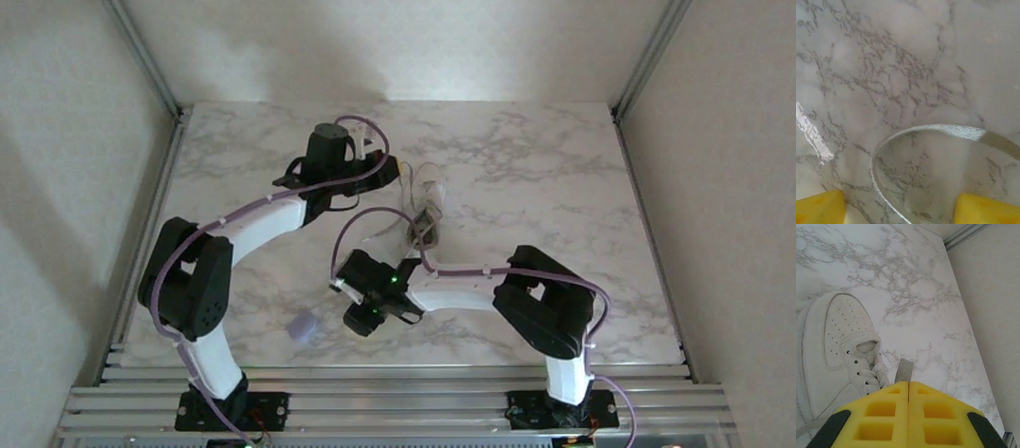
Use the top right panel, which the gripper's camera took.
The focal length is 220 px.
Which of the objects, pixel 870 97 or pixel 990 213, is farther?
pixel 870 97

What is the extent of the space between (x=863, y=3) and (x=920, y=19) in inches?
0.99

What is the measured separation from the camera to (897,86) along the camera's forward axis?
9.2 centimetres

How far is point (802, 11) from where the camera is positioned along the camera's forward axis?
92mm

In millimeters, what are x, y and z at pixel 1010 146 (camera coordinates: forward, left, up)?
(91, -43, -15)

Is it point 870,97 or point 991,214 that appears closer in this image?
point 991,214

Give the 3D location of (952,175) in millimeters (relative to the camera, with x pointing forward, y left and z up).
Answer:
(92, -19, -27)

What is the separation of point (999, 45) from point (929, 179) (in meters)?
0.064

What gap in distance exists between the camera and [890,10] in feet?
0.301

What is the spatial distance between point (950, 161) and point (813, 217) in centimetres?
5.6

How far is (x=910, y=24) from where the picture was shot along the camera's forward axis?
0.300ft

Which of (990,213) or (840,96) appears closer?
(990,213)

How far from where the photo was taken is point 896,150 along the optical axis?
0.301 feet

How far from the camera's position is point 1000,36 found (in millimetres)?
91

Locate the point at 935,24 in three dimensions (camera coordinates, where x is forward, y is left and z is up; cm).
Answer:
(9.1, -1.2, 3.6)

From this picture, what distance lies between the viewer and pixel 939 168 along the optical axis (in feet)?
0.301

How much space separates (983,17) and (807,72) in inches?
3.06

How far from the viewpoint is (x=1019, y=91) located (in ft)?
0.299

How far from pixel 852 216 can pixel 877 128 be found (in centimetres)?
4.0

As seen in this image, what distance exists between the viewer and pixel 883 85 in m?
0.092

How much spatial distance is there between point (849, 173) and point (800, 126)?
30 mm
